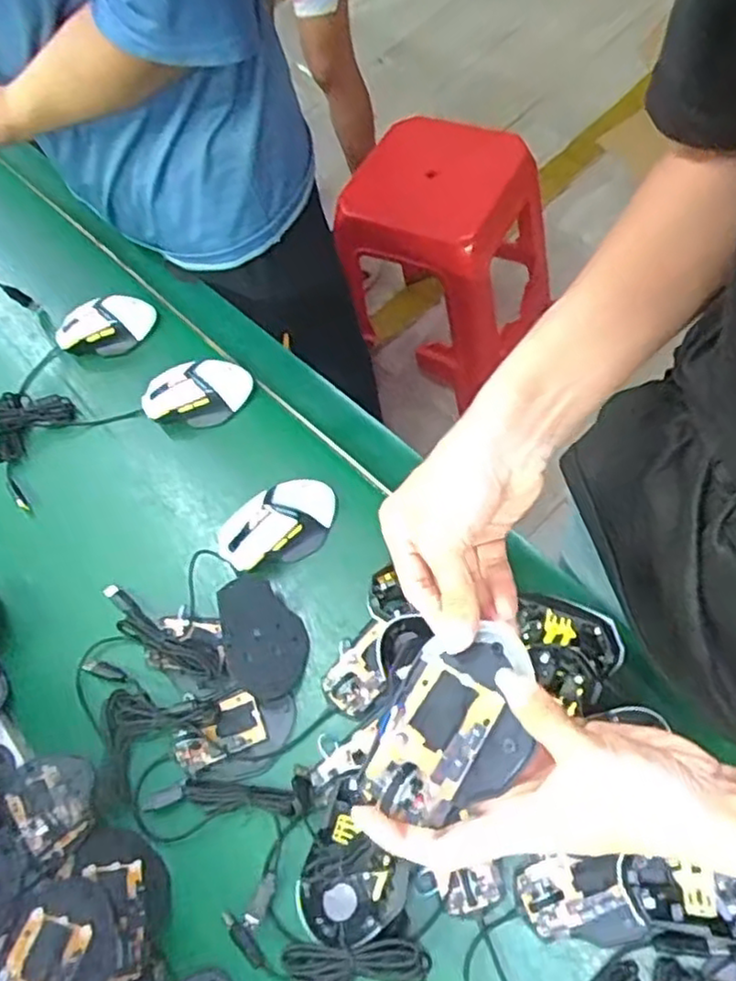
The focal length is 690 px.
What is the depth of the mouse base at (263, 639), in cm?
62.7
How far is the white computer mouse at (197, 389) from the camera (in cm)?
75.7
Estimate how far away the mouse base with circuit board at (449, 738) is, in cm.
35.6
